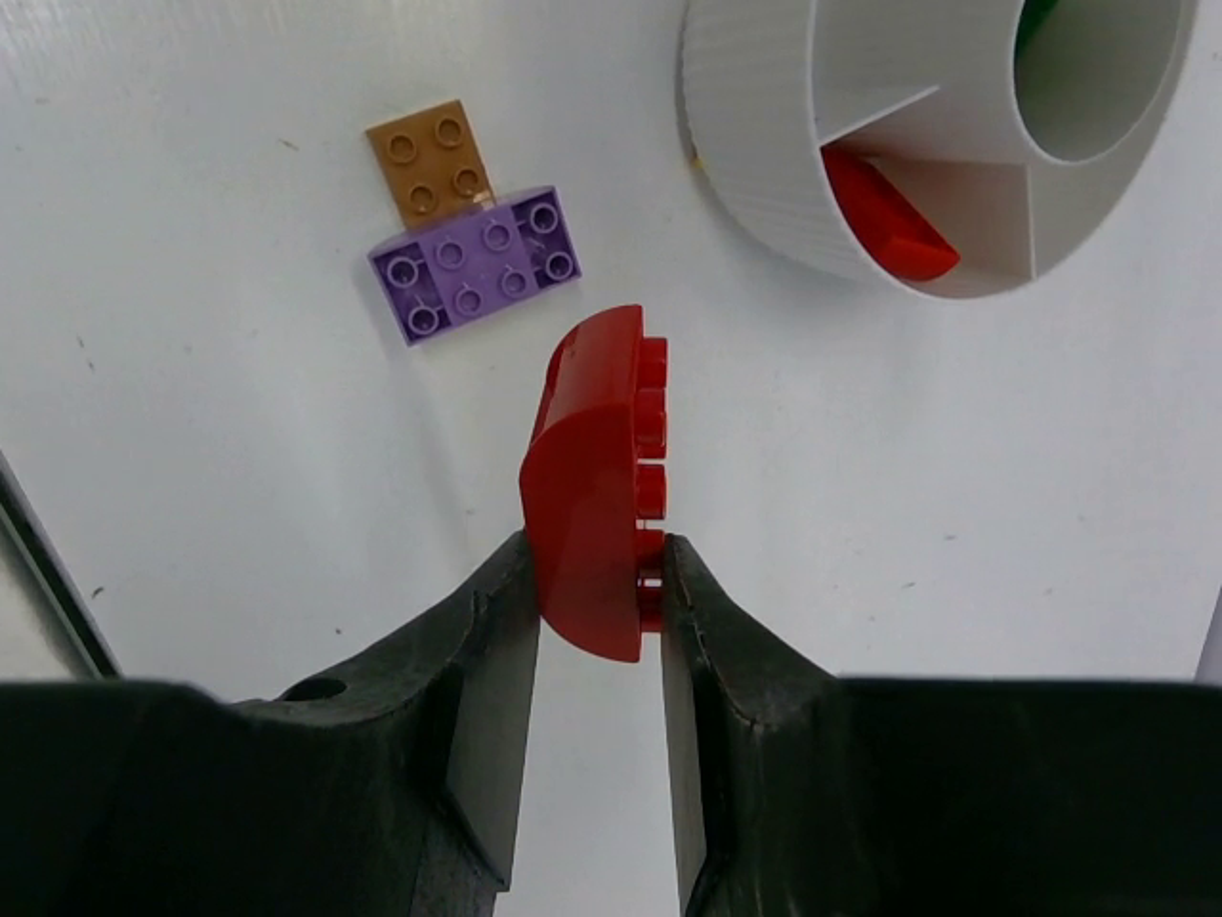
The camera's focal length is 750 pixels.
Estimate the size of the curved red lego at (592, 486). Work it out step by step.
True size ≈ 6.4 cm
Endpoints: (590, 652), (595, 315)
Size in pixels = sqrt((595 - 590)^2 + (652 - 315)^2) = 337 px
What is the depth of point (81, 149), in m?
0.212
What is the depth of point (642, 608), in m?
0.141
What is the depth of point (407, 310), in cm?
24.0
